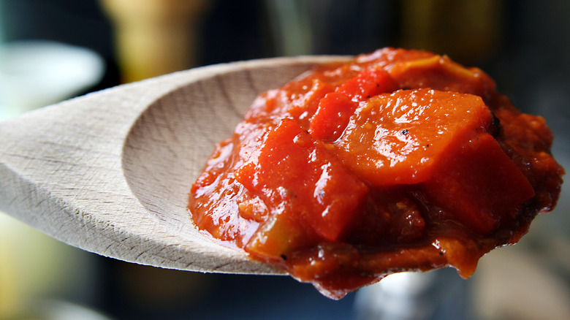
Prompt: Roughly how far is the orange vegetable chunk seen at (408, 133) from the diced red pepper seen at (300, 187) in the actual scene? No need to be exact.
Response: 20 millimeters

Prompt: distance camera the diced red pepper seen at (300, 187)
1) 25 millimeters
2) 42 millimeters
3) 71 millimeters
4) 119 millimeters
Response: 4) 119 millimeters

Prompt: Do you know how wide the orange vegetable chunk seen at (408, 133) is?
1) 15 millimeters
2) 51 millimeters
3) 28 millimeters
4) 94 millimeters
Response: 1) 15 millimeters

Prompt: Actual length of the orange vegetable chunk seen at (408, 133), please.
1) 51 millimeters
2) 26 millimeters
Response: 2) 26 millimeters

